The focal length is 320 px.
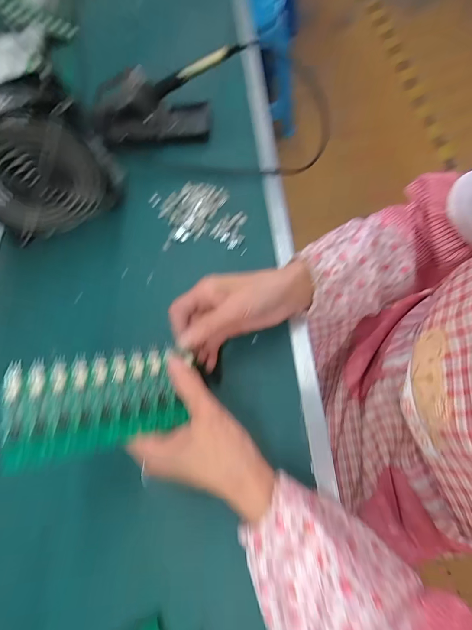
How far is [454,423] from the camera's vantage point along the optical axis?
0.823 feet

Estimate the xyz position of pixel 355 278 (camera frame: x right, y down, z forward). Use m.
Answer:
(0.119, -0.037, 0.315)

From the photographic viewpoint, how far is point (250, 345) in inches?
13.48

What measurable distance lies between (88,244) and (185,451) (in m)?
0.323

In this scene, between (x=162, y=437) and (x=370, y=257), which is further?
(x=370, y=257)

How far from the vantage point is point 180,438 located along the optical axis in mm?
238

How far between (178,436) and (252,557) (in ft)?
0.309

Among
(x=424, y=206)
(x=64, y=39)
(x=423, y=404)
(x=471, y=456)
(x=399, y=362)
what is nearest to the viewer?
(x=471, y=456)

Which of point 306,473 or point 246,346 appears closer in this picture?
point 306,473

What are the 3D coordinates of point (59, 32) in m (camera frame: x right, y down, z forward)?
(-0.340, -0.544, 0.607)

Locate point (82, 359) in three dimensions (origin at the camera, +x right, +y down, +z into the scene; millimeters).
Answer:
(-119, 35, 244)

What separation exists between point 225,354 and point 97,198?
0.868 feet

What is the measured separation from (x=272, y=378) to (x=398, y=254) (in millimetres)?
189

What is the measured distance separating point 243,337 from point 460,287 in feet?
0.677

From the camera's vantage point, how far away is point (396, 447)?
398mm

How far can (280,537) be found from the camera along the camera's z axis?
21.3 cm

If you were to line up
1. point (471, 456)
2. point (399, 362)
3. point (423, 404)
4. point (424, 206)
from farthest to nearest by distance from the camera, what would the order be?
point (399, 362), point (424, 206), point (423, 404), point (471, 456)

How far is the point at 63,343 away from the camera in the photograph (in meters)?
0.393

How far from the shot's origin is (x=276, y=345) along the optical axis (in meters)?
0.343

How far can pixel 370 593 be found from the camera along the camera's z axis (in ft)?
0.642

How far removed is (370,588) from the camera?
19.7cm

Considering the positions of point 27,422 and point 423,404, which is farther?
point 423,404

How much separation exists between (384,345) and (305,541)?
32.6cm
